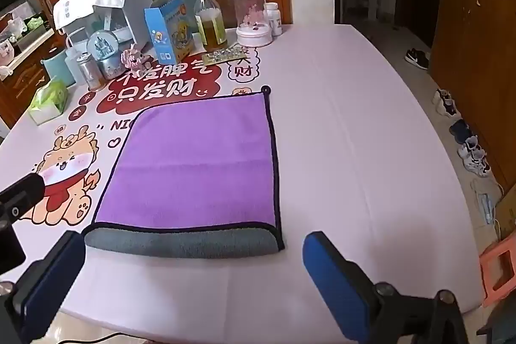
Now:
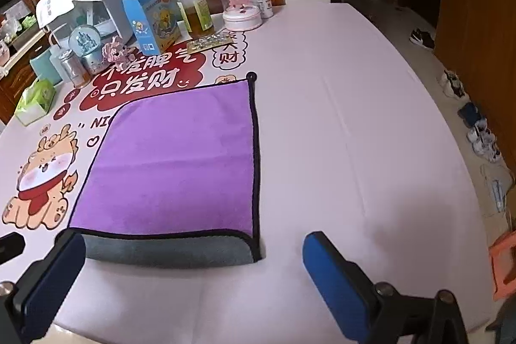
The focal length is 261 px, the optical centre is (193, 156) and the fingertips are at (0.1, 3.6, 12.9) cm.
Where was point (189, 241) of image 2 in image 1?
[216, 234]
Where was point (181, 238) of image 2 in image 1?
[208, 231]
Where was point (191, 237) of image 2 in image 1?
[218, 230]
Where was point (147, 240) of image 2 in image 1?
[175, 233]
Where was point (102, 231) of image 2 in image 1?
[129, 225]
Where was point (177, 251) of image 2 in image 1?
[205, 243]
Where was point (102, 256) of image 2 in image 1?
[131, 249]
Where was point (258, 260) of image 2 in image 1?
[282, 249]
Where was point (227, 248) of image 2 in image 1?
[254, 239]
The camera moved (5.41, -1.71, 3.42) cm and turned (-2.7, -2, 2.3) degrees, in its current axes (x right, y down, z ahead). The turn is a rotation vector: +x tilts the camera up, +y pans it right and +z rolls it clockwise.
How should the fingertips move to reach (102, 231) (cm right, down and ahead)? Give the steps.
Same point in image 1: (129, 225)
Lens distortion: too large to triangulate
Depth by eye ≈ 34.7 cm
Right of the camera ≈ -13.2 cm
Down from the camera ≈ 10.7 cm
From the fingertips = (right, down, depth) − fingertips = (-13.2, 10.7, 34.7) − (0.1, 3.6, 12.9) = (-13.3, 7.1, 21.8) cm
Would closing now pinch that exact spot? no
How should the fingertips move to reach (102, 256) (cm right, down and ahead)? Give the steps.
Same point in image 1: (131, 249)
Lens distortion: too large to triangulate
Depth by eye ≈ 32.7 cm
Right of the camera ≈ -12.7 cm
Down from the camera ≈ 13.8 cm
From the fingertips = (right, down, depth) − fingertips = (-12.7, 13.8, 32.7) − (0.1, 3.6, 12.9) = (-12.8, 10.2, 19.8) cm
Would closing now pinch that exact spot? no
